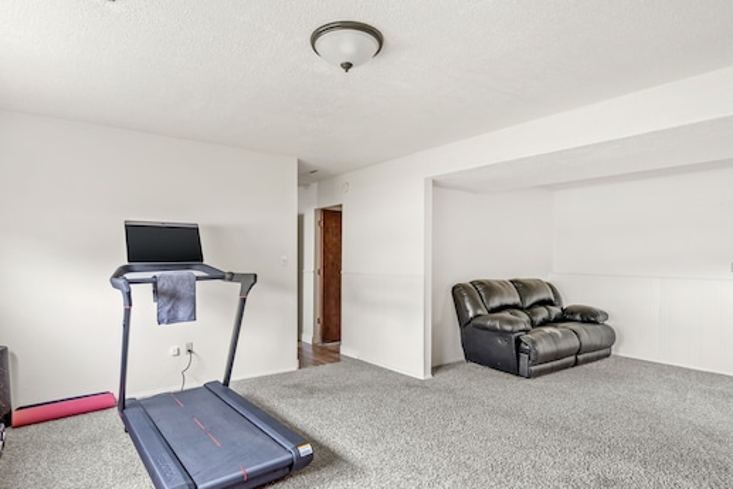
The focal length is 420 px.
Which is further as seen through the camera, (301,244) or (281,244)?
(301,244)

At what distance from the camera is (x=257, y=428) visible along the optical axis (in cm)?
268

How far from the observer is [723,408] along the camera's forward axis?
140 inches

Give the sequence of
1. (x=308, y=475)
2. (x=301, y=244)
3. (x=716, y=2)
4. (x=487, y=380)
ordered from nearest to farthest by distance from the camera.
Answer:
(x=716, y=2)
(x=308, y=475)
(x=487, y=380)
(x=301, y=244)

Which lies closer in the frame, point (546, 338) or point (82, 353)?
point (82, 353)

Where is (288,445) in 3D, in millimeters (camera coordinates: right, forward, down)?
(-460, 2409, 1182)

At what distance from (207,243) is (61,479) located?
226 centimetres

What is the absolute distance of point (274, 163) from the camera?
4608mm

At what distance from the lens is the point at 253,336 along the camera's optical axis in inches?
173

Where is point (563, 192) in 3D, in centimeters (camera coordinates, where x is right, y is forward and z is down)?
(288, 628, -76)

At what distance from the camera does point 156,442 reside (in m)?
2.44

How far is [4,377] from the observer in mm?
3010

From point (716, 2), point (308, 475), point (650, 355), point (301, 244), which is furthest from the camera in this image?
point (301, 244)

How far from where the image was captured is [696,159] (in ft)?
12.4

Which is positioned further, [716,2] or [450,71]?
[450,71]

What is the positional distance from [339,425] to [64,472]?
173 cm

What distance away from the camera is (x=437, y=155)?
4334 millimetres

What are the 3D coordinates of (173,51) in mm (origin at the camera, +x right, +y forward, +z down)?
(-1059, 2295, -1053)

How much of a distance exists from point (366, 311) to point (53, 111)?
3667 mm

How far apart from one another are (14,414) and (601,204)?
6715 millimetres

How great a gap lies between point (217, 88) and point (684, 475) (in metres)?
3.71

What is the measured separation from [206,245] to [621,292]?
5185 mm

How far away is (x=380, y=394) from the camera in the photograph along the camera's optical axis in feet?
12.6
